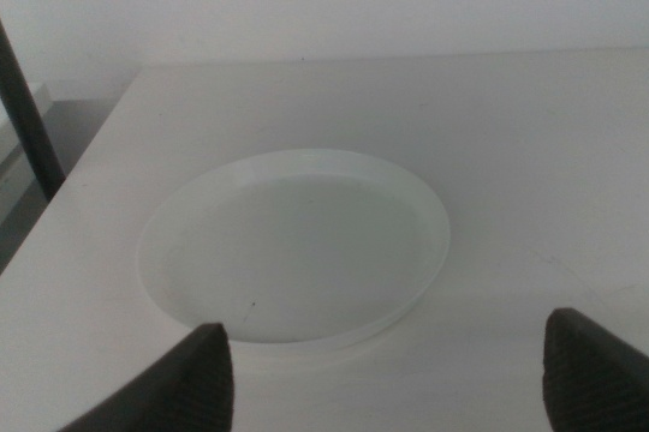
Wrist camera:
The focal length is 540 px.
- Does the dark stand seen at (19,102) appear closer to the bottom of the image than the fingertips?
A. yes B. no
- B. no
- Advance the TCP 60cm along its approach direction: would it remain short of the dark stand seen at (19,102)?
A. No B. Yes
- A. No
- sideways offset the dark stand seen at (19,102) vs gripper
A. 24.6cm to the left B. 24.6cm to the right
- A. 24.6cm to the left
